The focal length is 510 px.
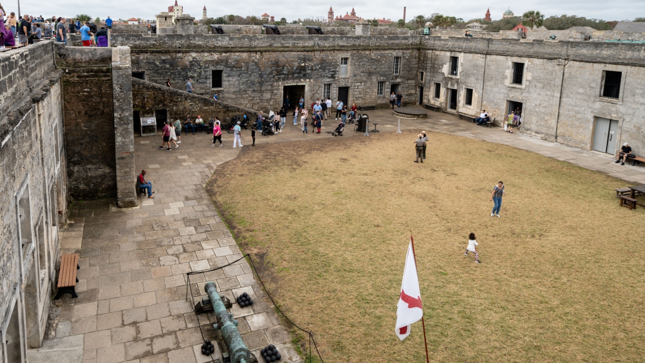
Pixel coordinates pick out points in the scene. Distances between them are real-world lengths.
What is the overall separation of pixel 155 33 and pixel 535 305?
85.1 ft

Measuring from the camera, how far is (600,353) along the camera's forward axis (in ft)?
31.7

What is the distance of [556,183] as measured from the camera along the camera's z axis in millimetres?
19703

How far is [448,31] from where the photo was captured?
134 ft

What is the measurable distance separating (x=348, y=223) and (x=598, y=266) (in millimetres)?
6840

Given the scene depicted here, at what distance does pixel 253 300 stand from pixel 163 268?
2.73 m

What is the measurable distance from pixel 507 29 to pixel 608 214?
62.0 metres

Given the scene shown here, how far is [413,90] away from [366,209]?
70.6 feet

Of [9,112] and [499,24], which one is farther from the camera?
[499,24]

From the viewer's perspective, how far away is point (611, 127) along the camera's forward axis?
2355 centimetres

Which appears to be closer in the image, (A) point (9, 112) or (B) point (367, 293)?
(A) point (9, 112)

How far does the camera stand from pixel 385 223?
15.7 meters

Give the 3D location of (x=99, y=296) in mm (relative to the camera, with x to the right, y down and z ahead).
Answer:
(-4943, 2541, 11250)

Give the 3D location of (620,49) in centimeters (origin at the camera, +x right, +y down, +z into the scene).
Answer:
(1318, -586, 2248)

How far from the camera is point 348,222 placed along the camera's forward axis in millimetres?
15641

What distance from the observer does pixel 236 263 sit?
13.0 m

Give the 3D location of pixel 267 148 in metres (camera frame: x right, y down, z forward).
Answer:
(-2.62, -1.56, 24.19)

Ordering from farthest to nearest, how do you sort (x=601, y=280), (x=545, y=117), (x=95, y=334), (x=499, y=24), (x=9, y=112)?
(x=499, y=24) > (x=545, y=117) > (x=601, y=280) > (x=95, y=334) > (x=9, y=112)

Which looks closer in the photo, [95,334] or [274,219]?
[95,334]

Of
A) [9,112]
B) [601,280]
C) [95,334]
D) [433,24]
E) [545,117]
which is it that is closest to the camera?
[9,112]

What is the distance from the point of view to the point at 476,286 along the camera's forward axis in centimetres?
1202

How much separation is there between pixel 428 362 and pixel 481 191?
36.2ft

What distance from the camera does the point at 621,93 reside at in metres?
22.7
